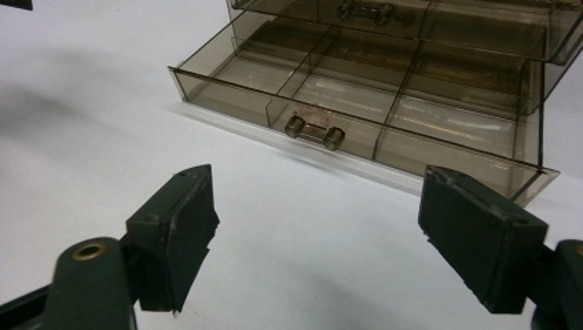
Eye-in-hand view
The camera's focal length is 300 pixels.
The camera is separated from the small handle at (314, 134) by 17.4cm.
Out of the spot at (501, 85) and the spot at (219, 228), the one further from the camera is the spot at (501, 85).
Comparing the spot at (206, 186) with the spot at (219, 54), the object at greater depth is the spot at (219, 54).
Relative to the camera, the spot at (512, 222) sits at a depth of 6.0cm.
From the small handle at (314, 134) to the spot at (486, 113) it is 11.9cm.
The spot at (501, 85) lies at a distance from the spot at (512, 222) of about 19.4cm.
The estimated depth of the spot at (486, 113) from the camera is 19.6cm.
Along the camera's viewing axis, the spot at (160, 256) is 6.3cm out.
